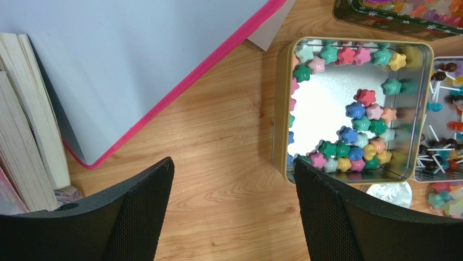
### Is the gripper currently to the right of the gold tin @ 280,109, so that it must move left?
nope

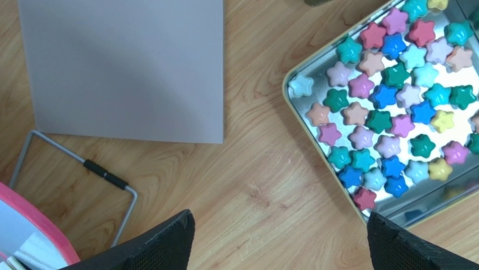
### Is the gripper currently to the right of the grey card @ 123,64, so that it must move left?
yep

